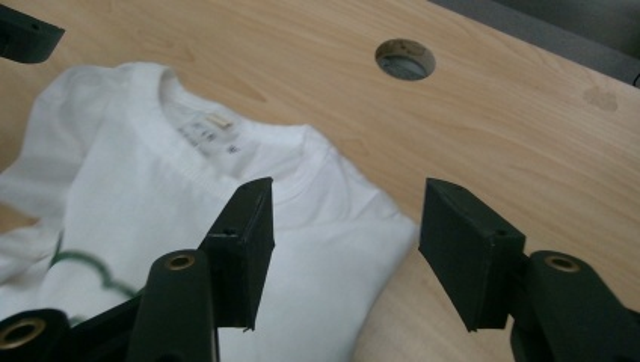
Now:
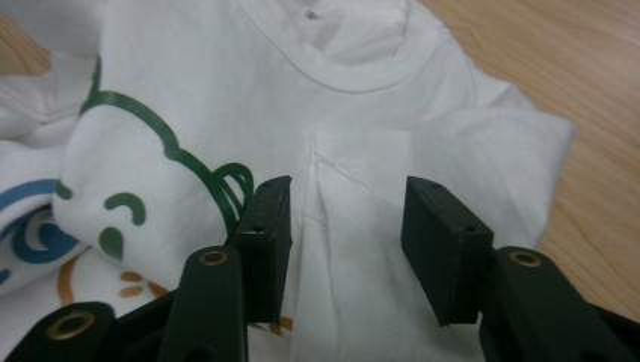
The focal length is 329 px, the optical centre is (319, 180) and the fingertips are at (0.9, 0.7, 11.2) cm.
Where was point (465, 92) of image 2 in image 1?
[341, 202]
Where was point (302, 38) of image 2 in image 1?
[220, 172]
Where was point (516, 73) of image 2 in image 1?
[396, 172]
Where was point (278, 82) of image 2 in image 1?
[198, 211]
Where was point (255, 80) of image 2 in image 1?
[177, 214]
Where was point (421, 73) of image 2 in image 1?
[311, 188]
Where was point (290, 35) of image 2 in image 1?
[209, 173]
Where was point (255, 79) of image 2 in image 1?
[177, 213]
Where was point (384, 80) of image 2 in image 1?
[285, 195]
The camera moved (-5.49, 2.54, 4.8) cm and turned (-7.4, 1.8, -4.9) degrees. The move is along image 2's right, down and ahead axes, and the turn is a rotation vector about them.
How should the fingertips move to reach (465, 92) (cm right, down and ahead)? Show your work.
In image 1: (341, 202)
Lens distortion: small
Corrected for the turn = (341, 202) rotated by (7.4, -1.8, 4.9) degrees = (330, 161)
Parallax in x = 330 - 465 = -135 px
Pixels from centre = 330 - 319 = 11 px
Depth = (focal length · move right - pixels from centre · move ahead) / parallax = (329 · (-5.49) - 11 · 4.8) / (-135) = (-1806.21 - 52.8) / (-135) = -1859.01 / (-135) = 13.8 cm
Right of the camera = (x - centre x) · depth / focal length = (465 - 319) · 13.8 / 329 = 6.1 cm
Down from the camera = (y - centre y) · depth / focal length = (92 - 180) · 13.8 / 329 = -3.7 cm
From the fingertips = (right, down, depth) - fingertips = (6.1, -3.7, 13.8) - (0.9, 0.7, 11.2) = (5.2, -4.4, 2.6) cm
Between the fingers? no
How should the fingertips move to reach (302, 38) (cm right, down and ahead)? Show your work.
In image 1: (220, 172)
Lens distortion: small
Corrected for the turn = (220, 172) rotated by (7.4, -1.8, 4.9) degrees = (210, 120)
Parallax in x = 210 - 302 = -92 px
Pixels from centre = 210 - 319 = -109 px
Depth = (focal length · move right - pixels from centre · move ahead) / parallax = (329 · (-5.49) - (-109) · 4.8) / (-92) = (-1806.21 - (-523.2)) / (-92) = -1283.01 / (-92) = 13.9 cm
Right of the camera = (x - centre x) · depth / focal length = (302 - 319) · 13.9 / 329 = -0.7 cm
Down from the camera = (y - centre y) · depth / focal length = (38 - 180) · 13.9 / 329 = -6.0 cm
From the fingertips = (right, down, depth) - fingertips = (-0.7, -6.0, 13.9) - (0.9, 0.7, 11.2) = (-1.6, -6.7, 2.7) cm
Between the fingers? no
